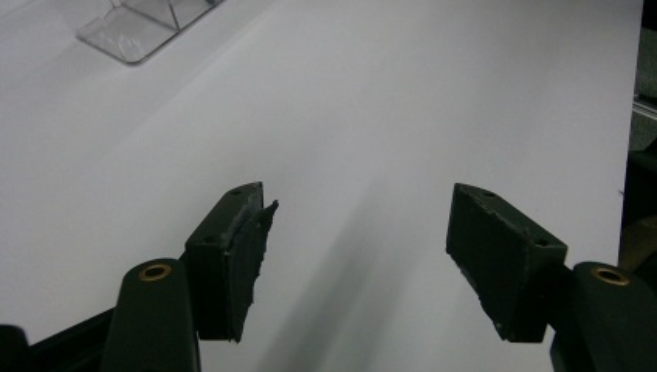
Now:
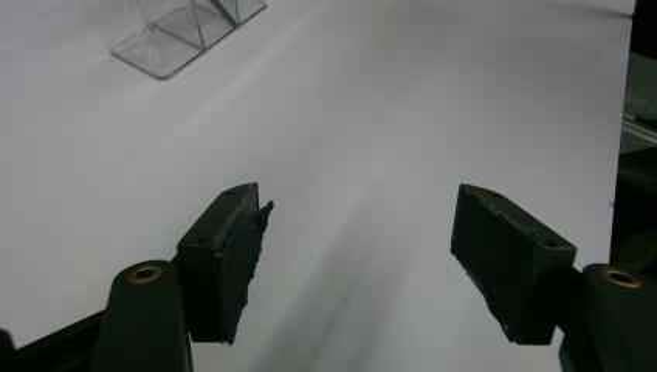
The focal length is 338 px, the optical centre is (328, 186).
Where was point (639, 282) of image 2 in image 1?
on the gripper
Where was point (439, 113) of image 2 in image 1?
[435, 96]
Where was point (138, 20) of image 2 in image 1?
[105, 1]
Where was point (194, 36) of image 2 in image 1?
[167, 16]
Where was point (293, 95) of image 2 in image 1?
[277, 79]
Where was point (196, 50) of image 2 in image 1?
[170, 31]
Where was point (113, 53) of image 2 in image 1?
[79, 36]
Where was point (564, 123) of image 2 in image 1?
[571, 104]
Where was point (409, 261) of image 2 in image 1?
[403, 259]
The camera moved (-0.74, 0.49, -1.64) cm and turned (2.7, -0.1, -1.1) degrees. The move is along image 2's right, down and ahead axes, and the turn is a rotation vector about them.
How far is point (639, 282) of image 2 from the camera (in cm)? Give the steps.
In image 1: it moves with the camera, so can't triangulate
Estimated depth ≈ 6.3 cm
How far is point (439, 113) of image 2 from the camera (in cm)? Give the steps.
In image 1: (435, 96)
Lens distortion: small
With the camera's turn undone = (435, 96) rotated by (-2.7, 0.1, 1.1) degrees = (436, 115)
Parallax in x = 436 − 439 = -3 px, too small to triangulate
Estimated depth ≈ 24.6 cm
